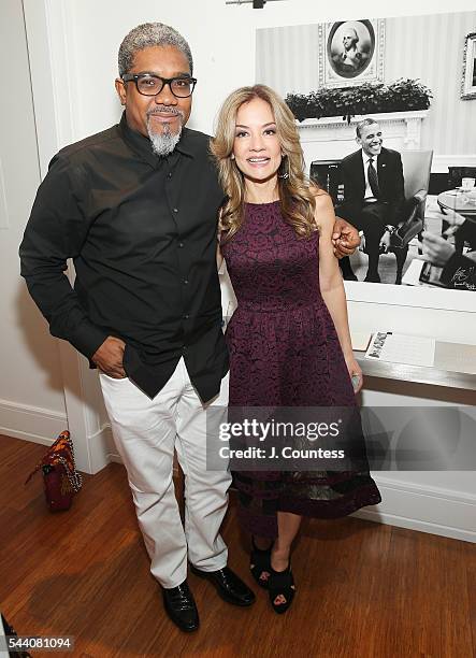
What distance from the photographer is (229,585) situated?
2.02 m

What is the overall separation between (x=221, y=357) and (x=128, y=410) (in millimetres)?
349

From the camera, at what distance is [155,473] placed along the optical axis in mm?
1820

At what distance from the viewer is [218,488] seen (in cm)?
195

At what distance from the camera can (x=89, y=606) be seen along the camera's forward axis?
6.57 ft

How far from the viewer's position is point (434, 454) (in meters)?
2.28

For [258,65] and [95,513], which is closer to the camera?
[258,65]

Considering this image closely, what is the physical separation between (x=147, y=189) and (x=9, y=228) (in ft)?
4.69

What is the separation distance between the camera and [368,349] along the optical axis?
6.52ft

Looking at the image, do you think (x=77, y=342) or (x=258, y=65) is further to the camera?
(x=258, y=65)

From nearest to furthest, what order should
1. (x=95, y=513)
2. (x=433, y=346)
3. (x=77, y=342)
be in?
1. (x=77, y=342)
2. (x=433, y=346)
3. (x=95, y=513)

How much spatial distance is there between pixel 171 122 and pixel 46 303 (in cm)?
66

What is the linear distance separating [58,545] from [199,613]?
2.34 feet

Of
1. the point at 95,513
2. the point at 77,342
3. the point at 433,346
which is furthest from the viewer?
the point at 95,513

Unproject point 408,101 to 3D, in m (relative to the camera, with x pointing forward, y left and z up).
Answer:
(1.84, -0.58, 0.77)

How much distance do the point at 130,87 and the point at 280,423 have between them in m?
1.15

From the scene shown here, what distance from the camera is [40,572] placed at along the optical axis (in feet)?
7.11

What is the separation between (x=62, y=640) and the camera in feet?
6.17

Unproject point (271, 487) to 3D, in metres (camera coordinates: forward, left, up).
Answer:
(1.88, -0.12, -0.55)

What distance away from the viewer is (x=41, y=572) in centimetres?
217

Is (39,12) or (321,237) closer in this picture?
(321,237)

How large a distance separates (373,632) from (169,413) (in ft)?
3.41

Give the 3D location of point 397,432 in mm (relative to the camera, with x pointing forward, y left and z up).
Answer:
(2309, -675, -440)
